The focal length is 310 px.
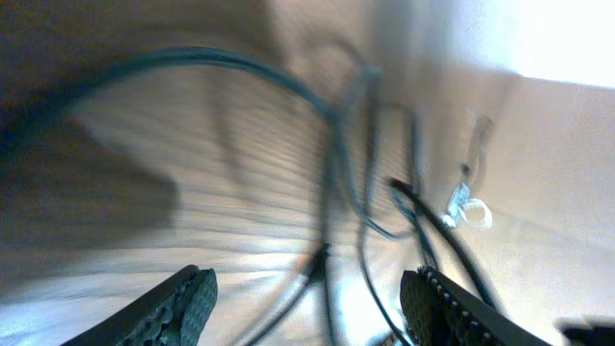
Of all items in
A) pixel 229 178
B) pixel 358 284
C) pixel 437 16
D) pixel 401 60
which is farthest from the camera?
pixel 358 284

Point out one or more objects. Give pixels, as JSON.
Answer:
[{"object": "small white tag", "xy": [469, 208]}]

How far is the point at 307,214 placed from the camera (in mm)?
183

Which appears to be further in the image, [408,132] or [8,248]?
[408,132]

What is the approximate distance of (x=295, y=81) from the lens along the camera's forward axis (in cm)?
13.4

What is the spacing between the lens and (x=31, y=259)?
76 mm

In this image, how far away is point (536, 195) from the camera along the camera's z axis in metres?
0.812

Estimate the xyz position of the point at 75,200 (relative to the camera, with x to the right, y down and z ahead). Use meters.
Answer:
(-0.060, 0.007, 0.080)

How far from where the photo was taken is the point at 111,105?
79 millimetres

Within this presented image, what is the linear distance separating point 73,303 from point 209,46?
8.5 cm

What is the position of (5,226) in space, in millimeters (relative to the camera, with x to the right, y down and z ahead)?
(-69, 12, 70)

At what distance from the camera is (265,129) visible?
0.423ft

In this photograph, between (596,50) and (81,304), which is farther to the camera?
(596,50)

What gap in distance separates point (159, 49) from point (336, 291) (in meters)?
0.245

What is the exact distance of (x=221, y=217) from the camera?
125mm

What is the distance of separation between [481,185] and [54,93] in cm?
97.0

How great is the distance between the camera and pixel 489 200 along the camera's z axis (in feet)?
2.801

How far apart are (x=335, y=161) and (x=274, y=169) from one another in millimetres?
57
